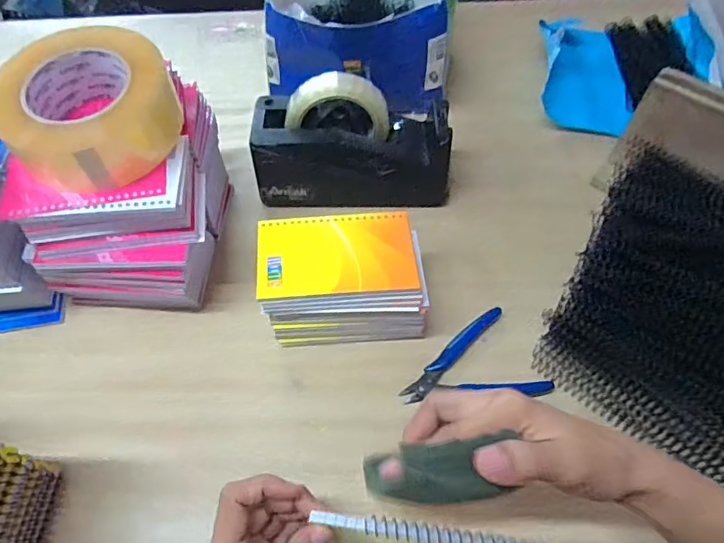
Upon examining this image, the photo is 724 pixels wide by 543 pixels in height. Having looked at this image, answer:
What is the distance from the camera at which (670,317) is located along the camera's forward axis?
18.36 inches

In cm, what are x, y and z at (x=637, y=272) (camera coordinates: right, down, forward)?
(24.4, 0.1, 48.0)

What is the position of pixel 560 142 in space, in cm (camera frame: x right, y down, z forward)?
(24.0, -15.8, 64.9)

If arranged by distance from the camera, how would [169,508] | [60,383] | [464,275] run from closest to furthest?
[169,508]
[60,383]
[464,275]

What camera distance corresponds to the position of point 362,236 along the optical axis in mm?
449

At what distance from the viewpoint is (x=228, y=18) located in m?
0.814

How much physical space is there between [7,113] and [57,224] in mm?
90

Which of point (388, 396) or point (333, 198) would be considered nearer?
point (388, 396)

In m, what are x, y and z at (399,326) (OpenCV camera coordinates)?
(0.033, 0.050, 0.467)

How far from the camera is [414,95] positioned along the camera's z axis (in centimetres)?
62.9

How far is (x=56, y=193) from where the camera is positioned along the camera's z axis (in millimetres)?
393

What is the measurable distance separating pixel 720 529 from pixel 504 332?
22.1cm

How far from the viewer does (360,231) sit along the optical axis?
1.482ft

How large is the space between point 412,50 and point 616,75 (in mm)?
327

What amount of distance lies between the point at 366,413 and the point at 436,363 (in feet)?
0.267

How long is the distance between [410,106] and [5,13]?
3.122ft

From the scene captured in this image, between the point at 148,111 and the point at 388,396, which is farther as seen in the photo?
the point at 388,396

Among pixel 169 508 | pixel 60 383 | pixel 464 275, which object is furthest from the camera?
pixel 464 275

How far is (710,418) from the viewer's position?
1.456ft

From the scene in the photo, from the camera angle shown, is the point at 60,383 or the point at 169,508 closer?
the point at 169,508

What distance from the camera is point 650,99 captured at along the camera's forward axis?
54.8cm

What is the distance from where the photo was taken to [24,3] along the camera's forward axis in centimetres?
102.3

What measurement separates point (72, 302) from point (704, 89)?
673 mm
